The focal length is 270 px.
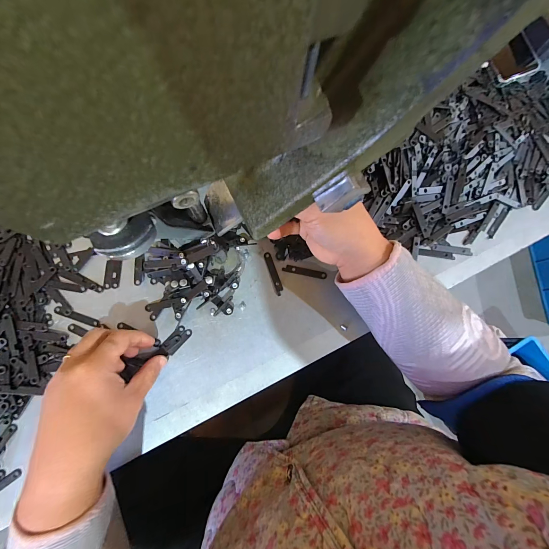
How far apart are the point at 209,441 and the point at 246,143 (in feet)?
1.771

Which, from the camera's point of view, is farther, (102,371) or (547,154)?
(547,154)

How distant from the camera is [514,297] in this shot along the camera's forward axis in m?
1.205

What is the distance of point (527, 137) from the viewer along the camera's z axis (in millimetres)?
377

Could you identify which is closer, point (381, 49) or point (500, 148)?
point (381, 49)

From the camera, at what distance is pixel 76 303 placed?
303 millimetres

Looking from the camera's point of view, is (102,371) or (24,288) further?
(24,288)

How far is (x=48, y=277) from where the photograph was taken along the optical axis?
30.3 centimetres

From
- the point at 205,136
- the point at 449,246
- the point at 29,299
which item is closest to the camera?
the point at 205,136

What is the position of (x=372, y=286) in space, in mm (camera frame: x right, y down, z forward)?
(91, 11, 248)

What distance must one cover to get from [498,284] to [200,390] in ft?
4.658

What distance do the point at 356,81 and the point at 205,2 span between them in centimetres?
7.8

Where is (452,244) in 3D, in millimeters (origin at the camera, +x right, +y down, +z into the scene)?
(229, -39, 344)

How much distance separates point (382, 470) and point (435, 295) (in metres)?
0.162

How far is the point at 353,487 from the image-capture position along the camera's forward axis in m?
0.228

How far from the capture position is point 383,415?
0.396 metres

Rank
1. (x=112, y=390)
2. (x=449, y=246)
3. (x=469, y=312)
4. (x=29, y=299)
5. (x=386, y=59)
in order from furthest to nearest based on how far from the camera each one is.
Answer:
(x=449, y=246)
(x=29, y=299)
(x=469, y=312)
(x=112, y=390)
(x=386, y=59)

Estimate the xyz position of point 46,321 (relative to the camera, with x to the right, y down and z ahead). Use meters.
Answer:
(-0.252, 0.052, 0.296)

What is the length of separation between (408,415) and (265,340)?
270 mm

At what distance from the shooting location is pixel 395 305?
0.825ft

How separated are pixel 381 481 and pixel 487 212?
0.343m

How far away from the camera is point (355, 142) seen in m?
0.106

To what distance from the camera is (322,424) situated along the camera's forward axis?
38.3 centimetres
